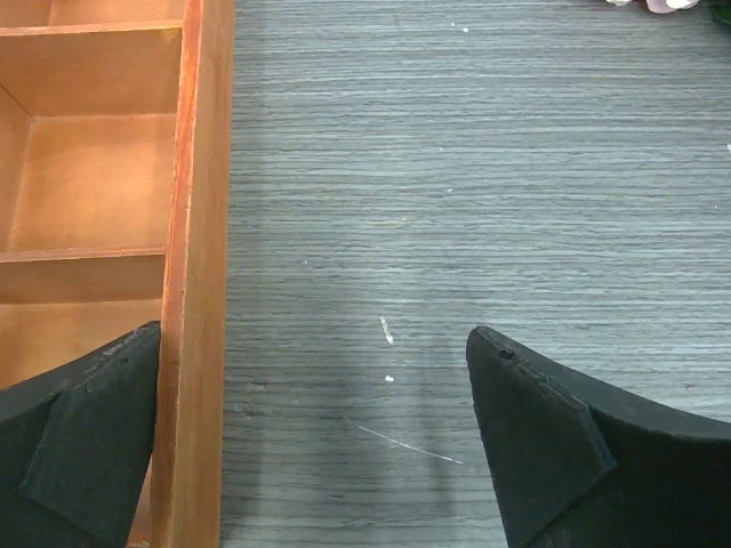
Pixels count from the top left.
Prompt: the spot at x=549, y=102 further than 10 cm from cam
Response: Yep

